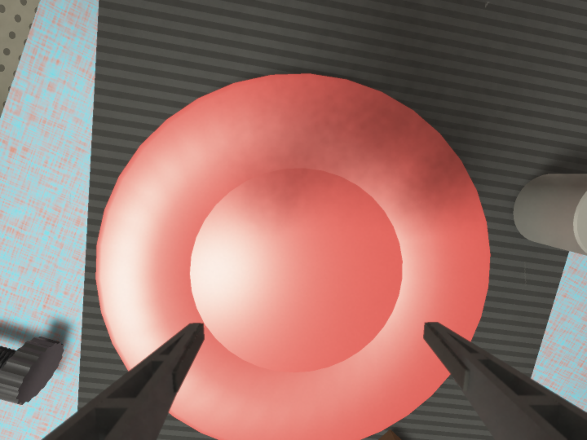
- From the viewpoint of this shot, is the plate @ (294,257) under 40 centimeters away? Write 1 for yes and 0 for no.
- 1
- How far away does the cylinder @ (554,211) sit from the point where this was shot?
- 18.2 centimeters
- How far apart, point to point, are the cylinder @ (554,211) and the plate @ (294,257)?
- 16.6 centimeters
- Camera-to-spot at (408,10) range?
- 19.0 centimeters
- Report the depth value at the spot at (571,168).
- 21.2 centimeters
- Estimate how far from the lens the spot at (324,143) is.
- 19.1 centimeters
